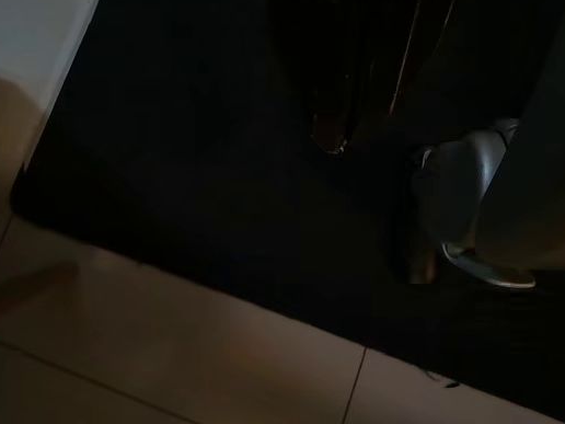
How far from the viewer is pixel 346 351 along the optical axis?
588mm

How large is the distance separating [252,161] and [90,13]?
343 millimetres

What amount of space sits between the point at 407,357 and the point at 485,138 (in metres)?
0.37

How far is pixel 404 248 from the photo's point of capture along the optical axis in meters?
0.58

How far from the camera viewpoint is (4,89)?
65.2 cm

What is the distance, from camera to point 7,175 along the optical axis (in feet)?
2.09

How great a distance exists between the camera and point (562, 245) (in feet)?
0.68

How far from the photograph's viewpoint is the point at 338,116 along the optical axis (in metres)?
0.09

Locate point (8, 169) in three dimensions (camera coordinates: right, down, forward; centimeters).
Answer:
(-39.6, -6.2, 63.7)

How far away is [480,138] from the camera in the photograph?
1.029 feet

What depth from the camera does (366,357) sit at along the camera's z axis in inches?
23.07

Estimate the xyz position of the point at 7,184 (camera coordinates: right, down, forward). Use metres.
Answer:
(-0.396, -0.040, 0.635)

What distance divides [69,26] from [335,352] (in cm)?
62.0

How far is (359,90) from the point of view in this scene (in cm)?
7.7

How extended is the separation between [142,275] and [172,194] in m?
0.12

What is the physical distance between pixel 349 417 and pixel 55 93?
624 millimetres

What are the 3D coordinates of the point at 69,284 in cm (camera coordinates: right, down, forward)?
(-29.6, 10.0, 61.5)
